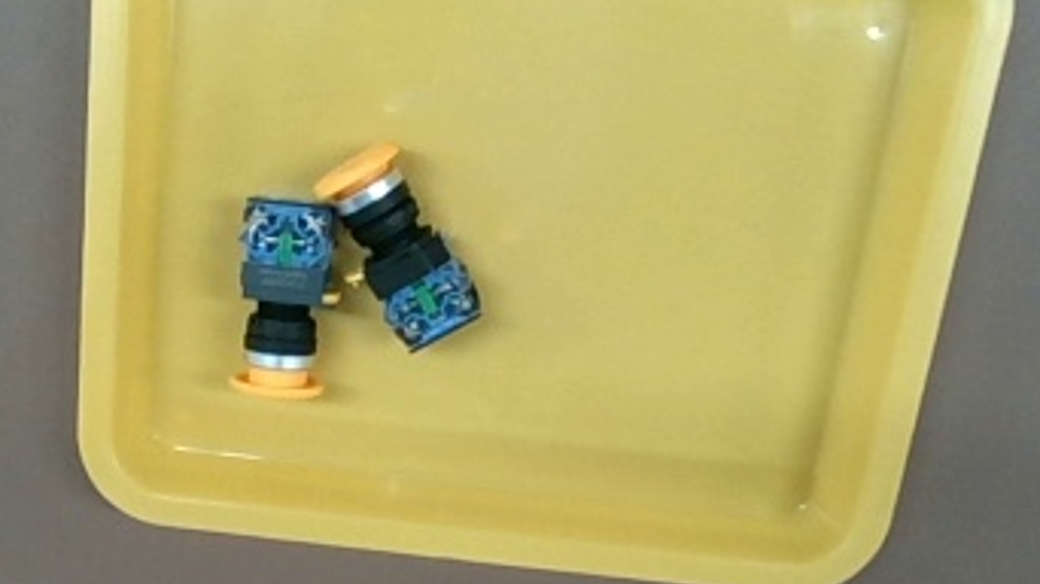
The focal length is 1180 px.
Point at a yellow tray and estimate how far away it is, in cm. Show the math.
Pixel: (682, 111)
Opposite edges: (90, 170), (952, 260)
Size in the image = √((952 − 90)² + (260 − 170)²) = 867 px
Actual size ≈ 33.2 cm
Depth = focal length × actual size / size in the image = 1180 × 33.2 / 867 = 45.2 cm
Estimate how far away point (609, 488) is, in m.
0.51
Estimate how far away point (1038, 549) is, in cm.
50.3
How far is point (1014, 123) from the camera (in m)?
0.46
